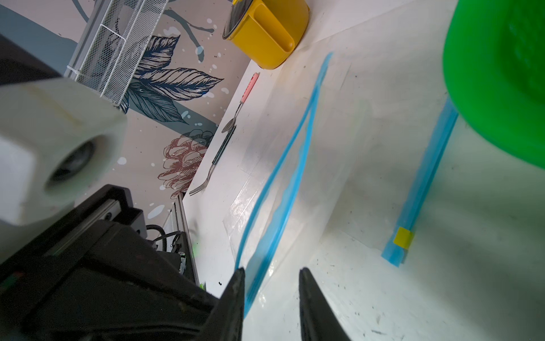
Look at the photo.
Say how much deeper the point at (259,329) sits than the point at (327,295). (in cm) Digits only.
4.7
